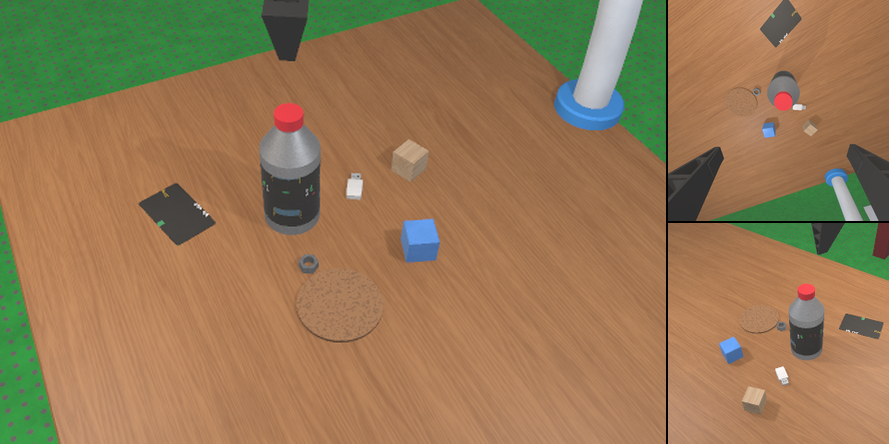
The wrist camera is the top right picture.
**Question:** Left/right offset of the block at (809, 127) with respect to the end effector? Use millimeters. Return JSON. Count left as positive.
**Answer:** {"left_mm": -77}

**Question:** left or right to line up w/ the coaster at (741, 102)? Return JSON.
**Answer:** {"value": "left"}

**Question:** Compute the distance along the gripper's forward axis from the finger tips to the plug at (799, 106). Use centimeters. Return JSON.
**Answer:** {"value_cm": 24.8}

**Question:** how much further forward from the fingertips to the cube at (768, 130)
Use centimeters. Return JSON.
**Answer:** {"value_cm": 22.0}

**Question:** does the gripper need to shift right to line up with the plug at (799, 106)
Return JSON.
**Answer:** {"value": true}

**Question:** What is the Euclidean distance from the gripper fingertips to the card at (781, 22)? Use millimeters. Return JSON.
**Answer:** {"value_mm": 294}

